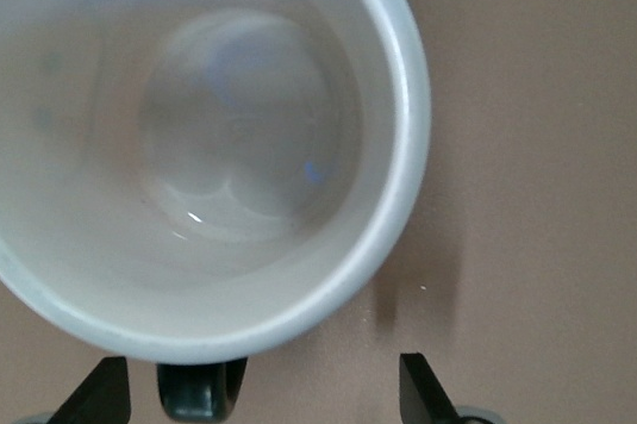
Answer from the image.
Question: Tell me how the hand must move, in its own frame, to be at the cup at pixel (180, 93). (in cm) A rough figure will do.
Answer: Move 3 cm to the left, 10 cm up and 1 cm forward.

